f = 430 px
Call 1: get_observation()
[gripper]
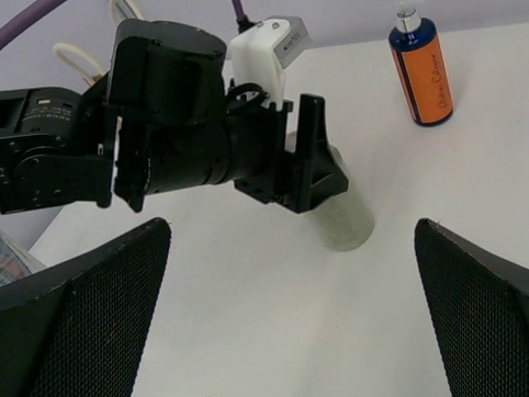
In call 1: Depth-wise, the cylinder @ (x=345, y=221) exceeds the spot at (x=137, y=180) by 6.9 inches.
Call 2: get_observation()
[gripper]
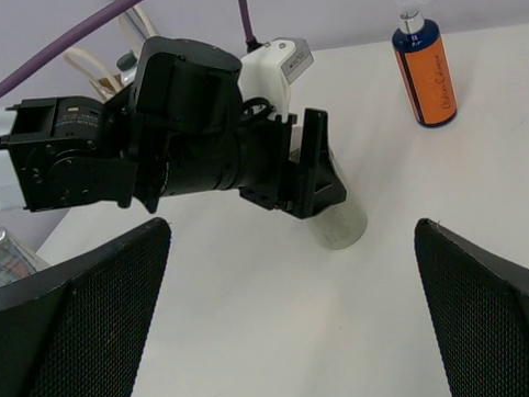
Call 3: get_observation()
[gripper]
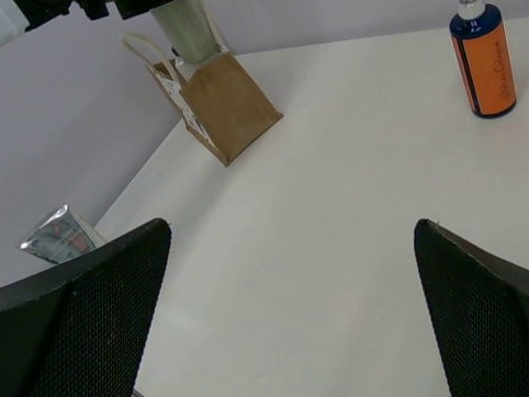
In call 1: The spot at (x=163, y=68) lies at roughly 9.9 inches from the camera.
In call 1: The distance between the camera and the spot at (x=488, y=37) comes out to 24.1 inches.
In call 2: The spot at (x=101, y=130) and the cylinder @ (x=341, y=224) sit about 11.2 inches from each other.
